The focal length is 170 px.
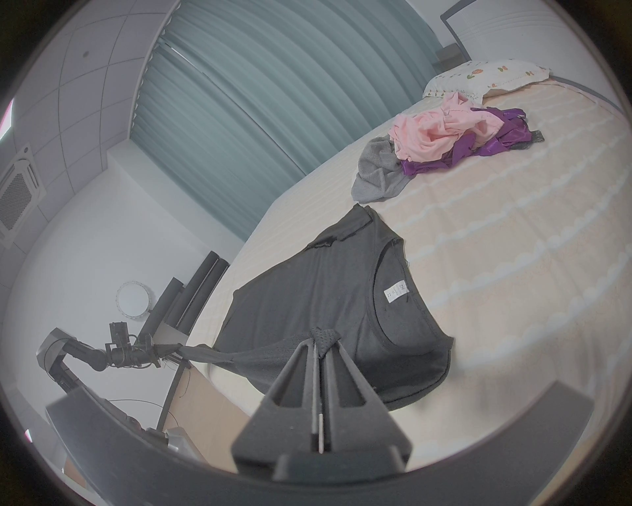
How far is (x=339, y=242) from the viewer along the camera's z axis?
0.381 metres

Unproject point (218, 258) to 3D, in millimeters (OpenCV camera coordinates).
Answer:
(-1436, 74, 2332)

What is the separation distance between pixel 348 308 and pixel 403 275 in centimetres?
9.3

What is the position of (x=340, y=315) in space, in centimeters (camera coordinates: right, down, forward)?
(3.9, 9.4, 24.8)

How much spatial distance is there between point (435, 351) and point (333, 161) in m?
1.185

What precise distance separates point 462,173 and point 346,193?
1.147 feet

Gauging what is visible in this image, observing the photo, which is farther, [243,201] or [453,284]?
[243,201]

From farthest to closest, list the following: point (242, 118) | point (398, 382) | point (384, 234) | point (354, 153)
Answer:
1. point (242, 118)
2. point (354, 153)
3. point (384, 234)
4. point (398, 382)

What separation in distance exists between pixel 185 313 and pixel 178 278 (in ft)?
1.571

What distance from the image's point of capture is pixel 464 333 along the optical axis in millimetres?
125

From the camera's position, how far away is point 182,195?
2058 millimetres

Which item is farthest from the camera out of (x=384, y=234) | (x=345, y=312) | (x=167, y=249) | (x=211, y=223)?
(x=211, y=223)

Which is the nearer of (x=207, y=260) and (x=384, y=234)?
(x=384, y=234)

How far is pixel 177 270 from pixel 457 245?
2717 mm

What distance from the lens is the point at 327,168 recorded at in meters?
1.019

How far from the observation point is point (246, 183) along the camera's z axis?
181.5 cm

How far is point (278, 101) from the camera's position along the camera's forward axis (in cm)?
109.9

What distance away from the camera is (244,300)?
0.536 metres

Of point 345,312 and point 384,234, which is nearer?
point 345,312

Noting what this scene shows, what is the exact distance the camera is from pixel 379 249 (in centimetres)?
27.1

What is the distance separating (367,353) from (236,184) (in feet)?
7.138

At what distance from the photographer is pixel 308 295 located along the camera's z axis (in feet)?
1.089

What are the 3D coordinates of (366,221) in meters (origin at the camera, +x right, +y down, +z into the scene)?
(0.106, -0.065, 0.342)
